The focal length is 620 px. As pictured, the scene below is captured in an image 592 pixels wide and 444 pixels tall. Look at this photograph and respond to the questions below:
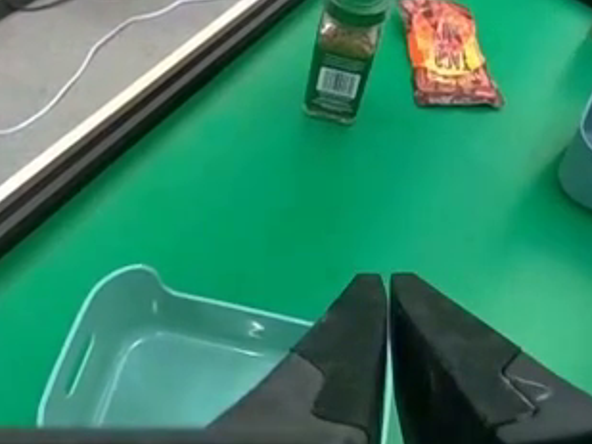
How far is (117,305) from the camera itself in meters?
0.333

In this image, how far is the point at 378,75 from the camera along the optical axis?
51.8 centimetres

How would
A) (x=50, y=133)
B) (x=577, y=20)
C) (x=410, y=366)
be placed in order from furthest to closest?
(x=50, y=133) > (x=577, y=20) > (x=410, y=366)

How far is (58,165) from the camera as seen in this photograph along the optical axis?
41.5 cm

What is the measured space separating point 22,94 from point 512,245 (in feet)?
4.709

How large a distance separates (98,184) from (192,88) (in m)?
0.107

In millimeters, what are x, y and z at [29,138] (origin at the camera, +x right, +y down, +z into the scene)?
(-626, -198, 1489)

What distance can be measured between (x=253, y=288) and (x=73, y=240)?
4.63 inches

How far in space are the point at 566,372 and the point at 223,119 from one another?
0.970ft

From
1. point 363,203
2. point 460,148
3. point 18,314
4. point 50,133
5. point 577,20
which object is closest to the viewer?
point 18,314

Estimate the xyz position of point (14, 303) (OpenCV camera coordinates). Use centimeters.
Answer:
(-16.3, 4.7, 37.3)

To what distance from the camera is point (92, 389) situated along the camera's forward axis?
0.332 m

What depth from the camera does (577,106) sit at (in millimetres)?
529

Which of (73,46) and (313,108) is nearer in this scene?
(313,108)

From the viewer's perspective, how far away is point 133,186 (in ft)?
1.399

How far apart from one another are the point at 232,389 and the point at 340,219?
0.458ft

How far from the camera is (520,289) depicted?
0.418m

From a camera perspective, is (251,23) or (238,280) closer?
(238,280)

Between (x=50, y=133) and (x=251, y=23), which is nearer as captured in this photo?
(x=251, y=23)

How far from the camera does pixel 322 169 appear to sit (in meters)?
0.456

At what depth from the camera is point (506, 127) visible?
1.653ft

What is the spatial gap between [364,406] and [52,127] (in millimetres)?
1587

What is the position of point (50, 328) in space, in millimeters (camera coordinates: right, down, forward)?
(-140, 61, 368)
